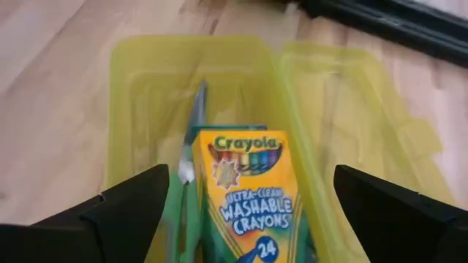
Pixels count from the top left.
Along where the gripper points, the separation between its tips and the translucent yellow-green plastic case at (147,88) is 12.4 cm.
